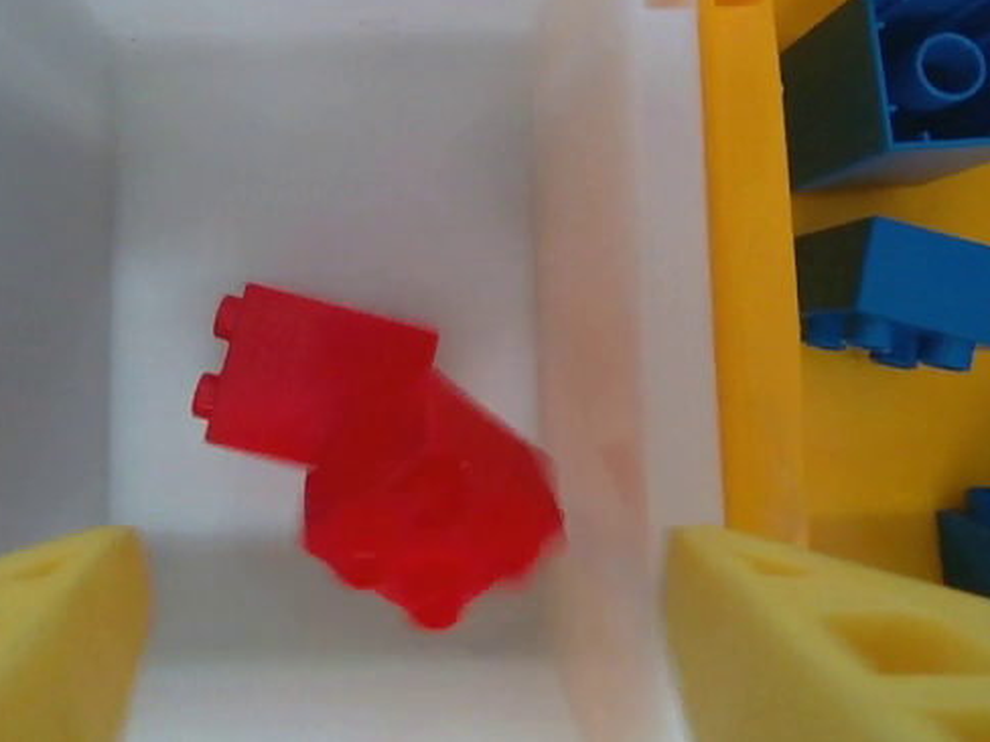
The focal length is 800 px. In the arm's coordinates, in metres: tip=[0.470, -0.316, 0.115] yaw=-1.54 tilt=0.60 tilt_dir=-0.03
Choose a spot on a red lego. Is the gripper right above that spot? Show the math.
Red lego: at (311, 365)
Where the gripper would land: (393, 516)
Error right in the image ≈ -0.014 m
Error up in the image ≈ 0.025 m
Image right, in the arm's axes = (cos(yaw), sin(yaw)) = (cos(-1.54), sin(-1.54)) = (0.031, -1.000)
Image up, in the arm's axes = (-sin(yaw), cos(yaw)) = (1.000, 0.031)
Move = error right * image right + error up * image up = -0.014 * (0.031, -1.000) + 0.025 * (1.000, 0.031) = (0.025, 0.015) m
New position = tip + move = (0.470, -0.316) + (0.025, 0.015) = (0.495, -0.301) m
Distance to move = sqrt(0.025^2 + 0.015^2) = 0.029 m
Lined up (within 0.02 m)? 0.029 >= 0.02, so no
